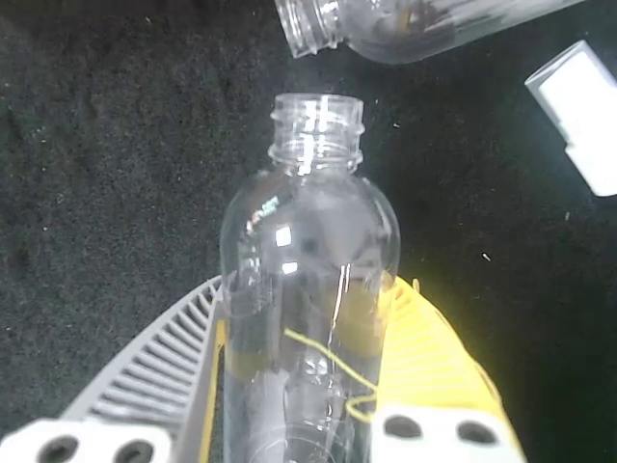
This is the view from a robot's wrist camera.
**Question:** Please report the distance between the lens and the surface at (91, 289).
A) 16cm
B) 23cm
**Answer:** A

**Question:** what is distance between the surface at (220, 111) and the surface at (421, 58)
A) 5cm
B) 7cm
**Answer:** B

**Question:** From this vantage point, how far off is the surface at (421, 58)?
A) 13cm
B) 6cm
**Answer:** A

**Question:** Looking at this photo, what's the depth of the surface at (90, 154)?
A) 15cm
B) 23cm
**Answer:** A

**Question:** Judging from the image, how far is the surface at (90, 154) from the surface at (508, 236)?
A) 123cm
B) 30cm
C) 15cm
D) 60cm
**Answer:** C

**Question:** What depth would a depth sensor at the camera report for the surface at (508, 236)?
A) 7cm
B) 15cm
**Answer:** B

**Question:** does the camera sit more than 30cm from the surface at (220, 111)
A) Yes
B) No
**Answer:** B

